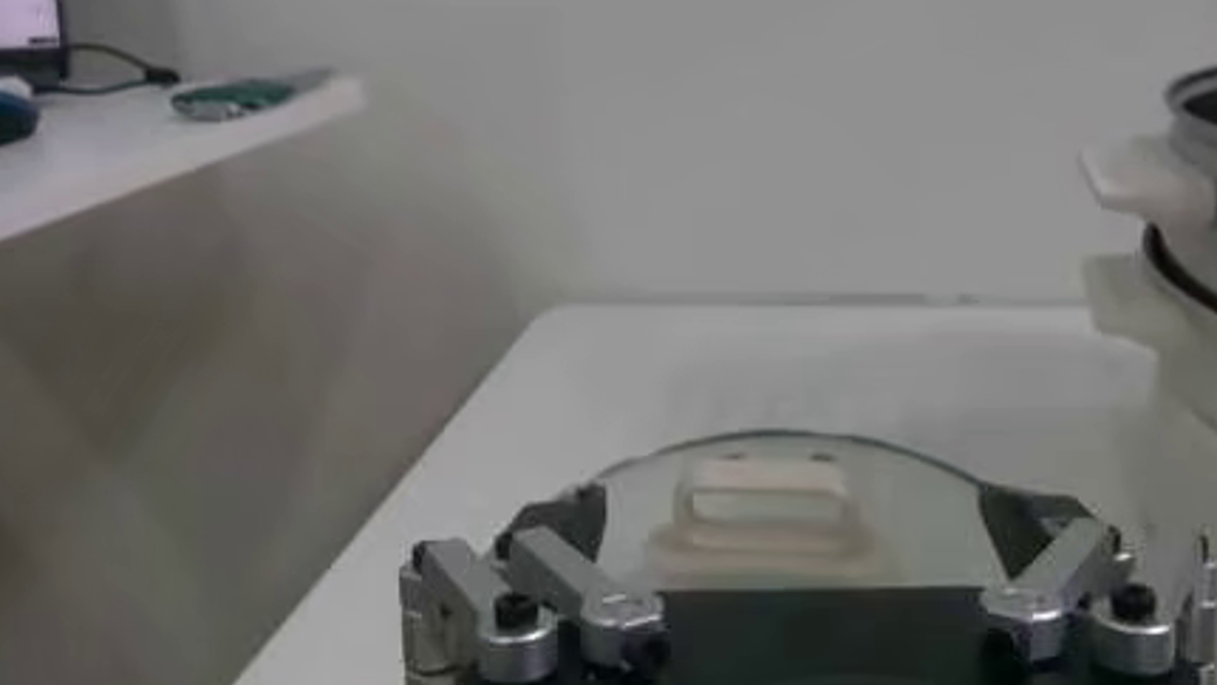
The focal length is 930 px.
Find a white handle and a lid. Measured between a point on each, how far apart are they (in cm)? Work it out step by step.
White handle: pixel (1144, 182), depth ≈ 39.1 cm
Lid: pixel (774, 508), depth ≈ 43.9 cm
Gap across the image ≈ 21.5 cm
Depth gap = 43.9 - 39.1 = 4.8 cm
Straight-line distance = √(gap across the image² + depth gap²) = √(21.5² + 4.8²) = 22.0 cm
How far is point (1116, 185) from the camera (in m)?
0.395
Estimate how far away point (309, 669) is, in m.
0.425
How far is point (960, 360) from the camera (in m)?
0.671
